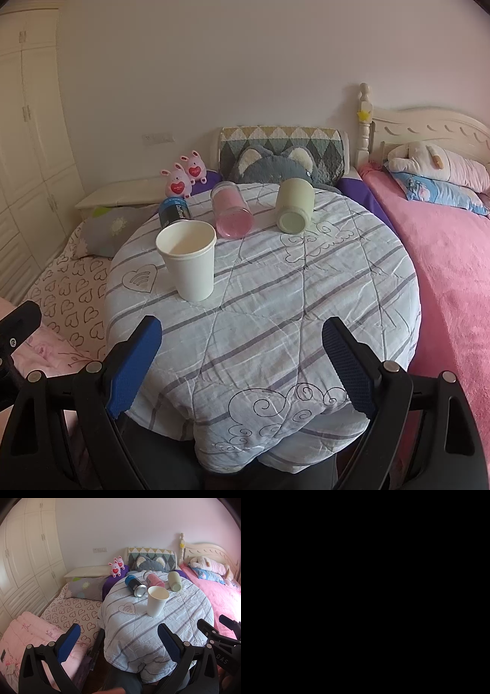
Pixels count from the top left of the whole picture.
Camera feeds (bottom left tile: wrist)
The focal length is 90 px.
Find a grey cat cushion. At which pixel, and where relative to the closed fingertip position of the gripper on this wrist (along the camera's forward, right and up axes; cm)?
(149,565), offset (91.6, 37.8, 42.5)

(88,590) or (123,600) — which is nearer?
(123,600)

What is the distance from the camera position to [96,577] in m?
1.341

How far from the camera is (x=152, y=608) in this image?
0.295 meters

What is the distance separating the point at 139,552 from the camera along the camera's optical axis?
116.2 centimetres

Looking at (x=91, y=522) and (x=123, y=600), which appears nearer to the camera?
(x=123, y=600)

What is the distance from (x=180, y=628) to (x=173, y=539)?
138.1 cm

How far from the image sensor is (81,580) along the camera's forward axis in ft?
4.158

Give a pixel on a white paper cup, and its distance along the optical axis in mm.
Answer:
(156, 602), 266 mm

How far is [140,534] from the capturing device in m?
1.132

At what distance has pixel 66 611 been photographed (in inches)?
40.15

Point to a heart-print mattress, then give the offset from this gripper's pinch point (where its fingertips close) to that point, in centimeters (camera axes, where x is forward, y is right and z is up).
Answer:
[72, 609], offset (91.2, -56.7, -12.0)

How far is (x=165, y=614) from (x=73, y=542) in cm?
193.1

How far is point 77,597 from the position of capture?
3.986ft

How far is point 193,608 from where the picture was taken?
31.4 centimetres

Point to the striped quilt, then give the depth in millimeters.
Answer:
[150,630], 274 millimeters

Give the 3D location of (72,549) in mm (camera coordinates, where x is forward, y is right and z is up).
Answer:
(1552, -950, 971)

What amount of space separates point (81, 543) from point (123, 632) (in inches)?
69.04

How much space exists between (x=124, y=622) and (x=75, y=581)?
4.071 feet

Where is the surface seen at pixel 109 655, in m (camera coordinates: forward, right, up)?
(0.326, -0.037, -0.242)
